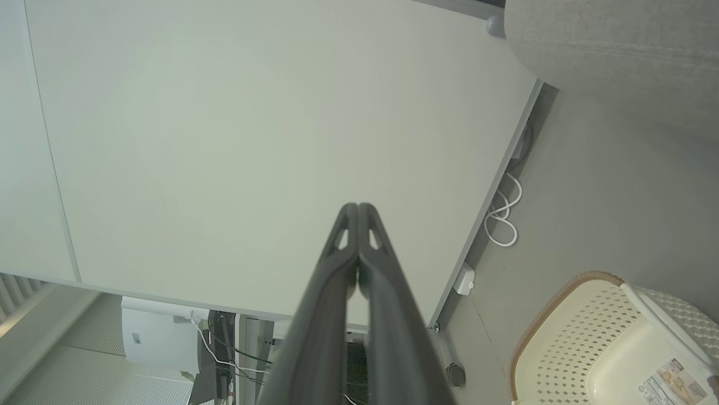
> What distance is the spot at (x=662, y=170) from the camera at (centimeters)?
44.1
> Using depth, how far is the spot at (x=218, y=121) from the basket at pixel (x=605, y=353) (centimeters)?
89.9
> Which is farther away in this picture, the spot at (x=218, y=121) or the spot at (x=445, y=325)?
spot at (x=445, y=325)
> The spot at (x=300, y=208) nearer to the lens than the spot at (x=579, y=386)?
nope
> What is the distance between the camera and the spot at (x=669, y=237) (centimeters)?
41.8
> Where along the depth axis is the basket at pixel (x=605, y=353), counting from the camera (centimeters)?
46.8
